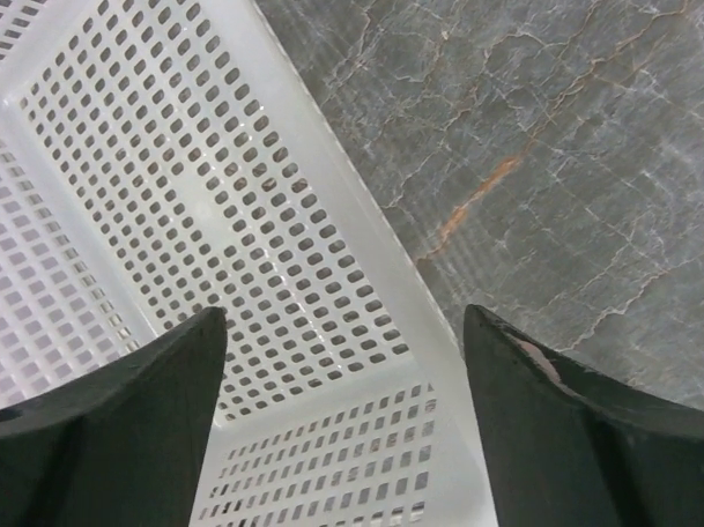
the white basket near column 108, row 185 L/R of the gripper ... left
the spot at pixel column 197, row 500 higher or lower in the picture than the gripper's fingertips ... lower
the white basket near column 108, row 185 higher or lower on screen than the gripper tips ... higher
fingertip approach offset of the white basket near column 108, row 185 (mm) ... 155
